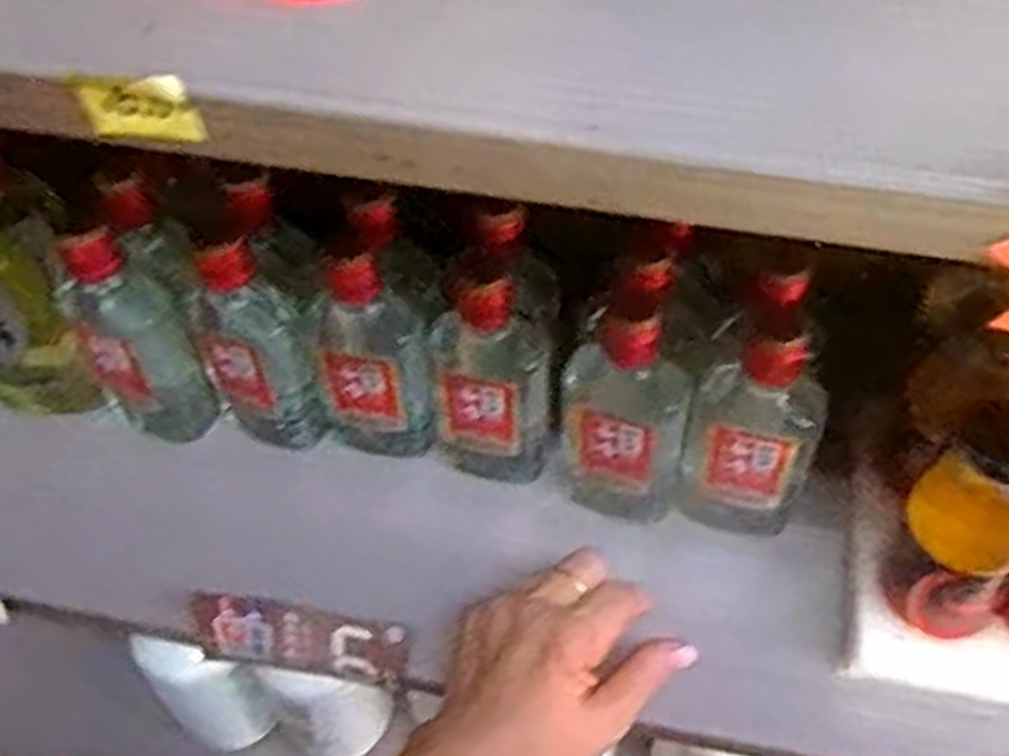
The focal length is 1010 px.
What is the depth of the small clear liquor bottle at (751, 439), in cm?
48.3
